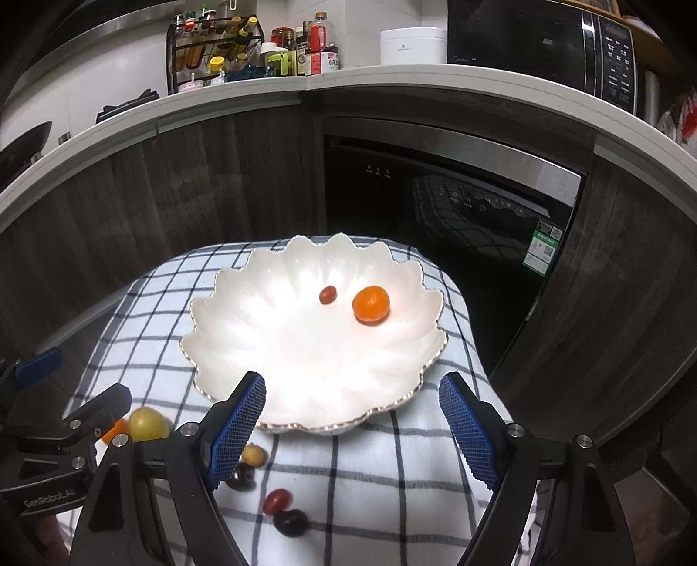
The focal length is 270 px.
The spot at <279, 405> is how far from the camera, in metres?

0.248 m

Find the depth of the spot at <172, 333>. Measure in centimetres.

32.5 cm

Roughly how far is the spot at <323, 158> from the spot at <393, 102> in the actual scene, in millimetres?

282 mm

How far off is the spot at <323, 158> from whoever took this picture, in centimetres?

64.4 cm

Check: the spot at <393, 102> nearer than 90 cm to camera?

yes

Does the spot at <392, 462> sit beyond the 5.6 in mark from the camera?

yes

